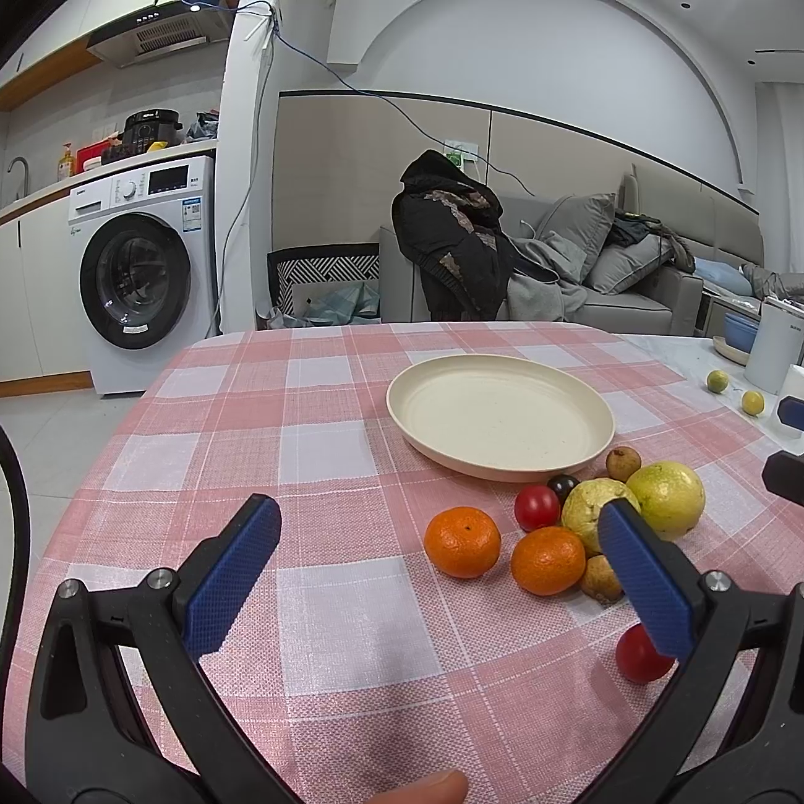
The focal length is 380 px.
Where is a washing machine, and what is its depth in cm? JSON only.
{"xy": [144, 224], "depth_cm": 87.8}
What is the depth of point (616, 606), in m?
0.17
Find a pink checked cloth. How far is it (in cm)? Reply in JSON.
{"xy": [367, 671], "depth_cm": 13.5}
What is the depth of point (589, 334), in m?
0.61
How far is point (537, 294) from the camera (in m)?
1.20
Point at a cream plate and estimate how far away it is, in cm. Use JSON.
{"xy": [491, 417], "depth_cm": 34.0}
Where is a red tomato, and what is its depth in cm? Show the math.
Pixel: (535, 506)
Opposite edges: (514, 513), (559, 500)
Apparent size = √((559 - 514)² + (513 - 500)²) = 47 px
Physical size ≈ 2.8 cm
Distance = focal length · physical size / apparent size = 380 · 2.8 / 47 = 22.6 cm
